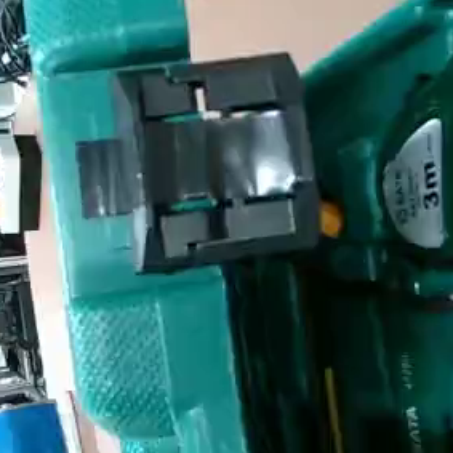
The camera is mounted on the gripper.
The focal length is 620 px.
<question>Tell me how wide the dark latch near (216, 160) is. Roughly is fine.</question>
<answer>2 in</answer>
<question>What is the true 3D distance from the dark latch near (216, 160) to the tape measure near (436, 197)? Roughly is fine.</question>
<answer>4 in</answer>
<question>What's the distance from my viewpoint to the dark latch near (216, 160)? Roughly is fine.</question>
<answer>5 in</answer>
